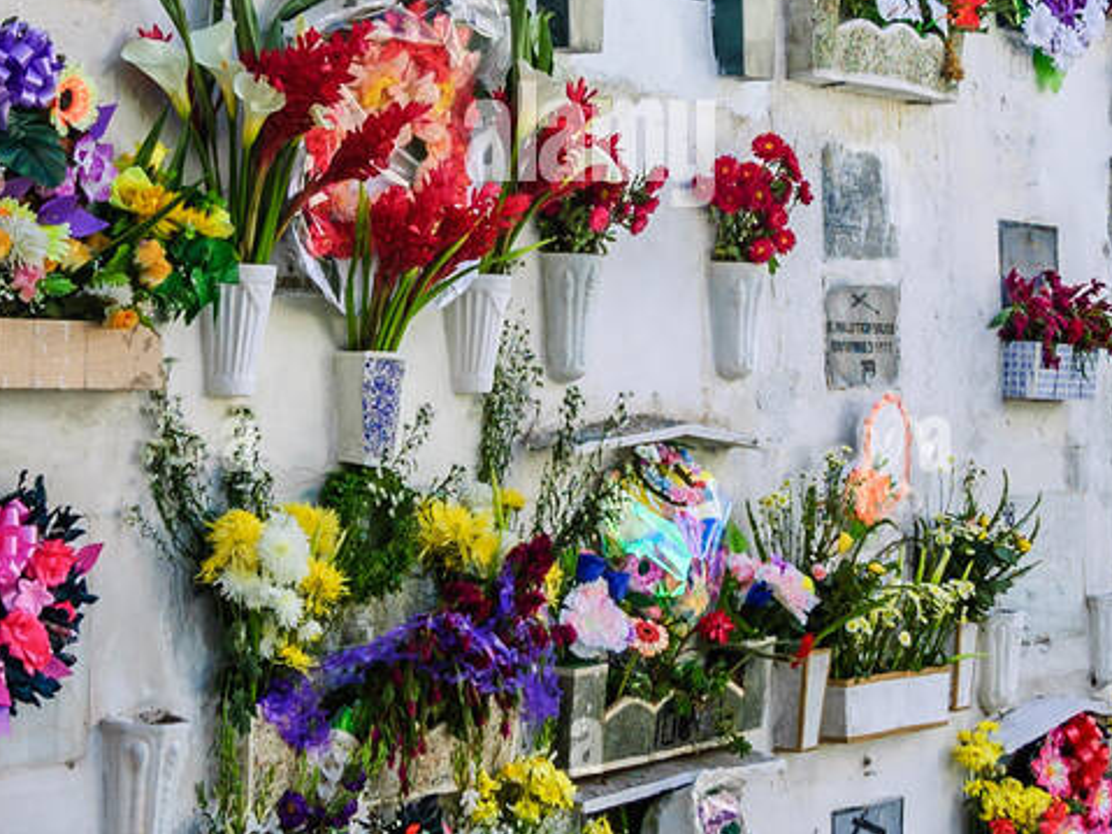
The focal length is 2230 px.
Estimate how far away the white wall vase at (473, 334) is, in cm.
487.5
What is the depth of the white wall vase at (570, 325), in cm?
513.7
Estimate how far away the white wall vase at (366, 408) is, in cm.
459.4
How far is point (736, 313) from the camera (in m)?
5.688
